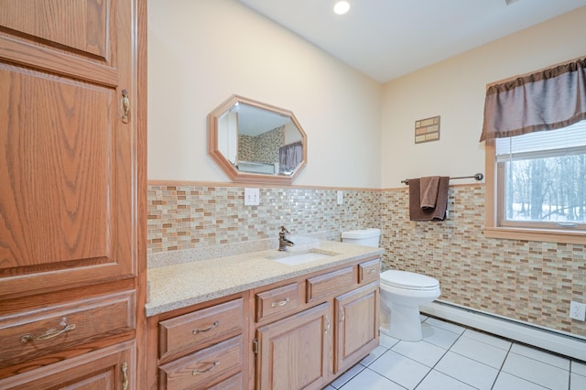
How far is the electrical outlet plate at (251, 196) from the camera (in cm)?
175.9
